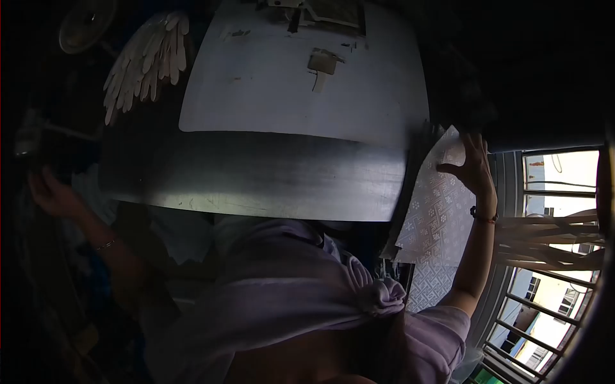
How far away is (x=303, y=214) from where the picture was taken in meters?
0.335

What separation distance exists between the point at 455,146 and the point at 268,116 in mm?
362

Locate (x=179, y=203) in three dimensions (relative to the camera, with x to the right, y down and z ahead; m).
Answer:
(-0.242, 0.022, 0.301)

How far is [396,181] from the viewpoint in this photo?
36.4cm

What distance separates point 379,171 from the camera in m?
0.355

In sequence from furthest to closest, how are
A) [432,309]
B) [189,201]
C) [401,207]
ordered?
[401,207], [189,201], [432,309]

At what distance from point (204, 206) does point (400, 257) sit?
388 mm

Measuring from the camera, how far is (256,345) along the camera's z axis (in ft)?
0.465

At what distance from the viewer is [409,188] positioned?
0.356 metres

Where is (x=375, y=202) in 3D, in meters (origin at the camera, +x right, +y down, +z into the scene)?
(0.119, 0.022, 0.358)

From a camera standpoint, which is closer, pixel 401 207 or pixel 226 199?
pixel 226 199

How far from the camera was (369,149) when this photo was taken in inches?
13.72

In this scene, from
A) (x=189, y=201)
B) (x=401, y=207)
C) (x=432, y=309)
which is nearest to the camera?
(x=432, y=309)

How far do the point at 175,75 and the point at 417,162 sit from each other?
21.13 inches

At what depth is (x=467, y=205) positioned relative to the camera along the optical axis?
37.7cm

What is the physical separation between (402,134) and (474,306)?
0.386 metres

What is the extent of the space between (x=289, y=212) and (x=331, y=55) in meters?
0.319

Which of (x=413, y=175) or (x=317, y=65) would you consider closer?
(x=317, y=65)

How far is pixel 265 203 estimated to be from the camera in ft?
1.072

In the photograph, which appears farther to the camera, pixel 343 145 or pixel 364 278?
pixel 343 145

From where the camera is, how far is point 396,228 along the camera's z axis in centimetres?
36.0

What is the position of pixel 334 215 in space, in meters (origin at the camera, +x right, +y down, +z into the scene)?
(0.038, 0.043, 0.345)

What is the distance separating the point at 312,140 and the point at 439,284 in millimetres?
529
